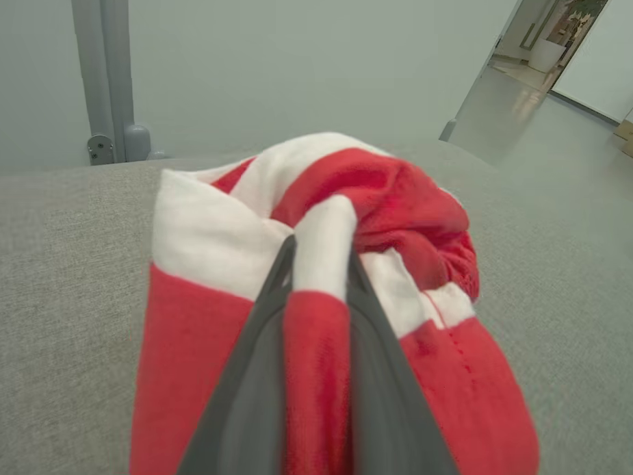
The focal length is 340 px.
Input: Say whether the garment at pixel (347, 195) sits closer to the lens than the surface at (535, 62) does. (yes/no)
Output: yes
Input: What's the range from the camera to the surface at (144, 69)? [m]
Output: about 0.510 m
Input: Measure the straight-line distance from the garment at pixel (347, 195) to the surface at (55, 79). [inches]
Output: about 21.8 in
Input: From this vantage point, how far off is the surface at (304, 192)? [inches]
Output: about 3.8 in
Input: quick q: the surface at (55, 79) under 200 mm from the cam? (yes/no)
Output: no
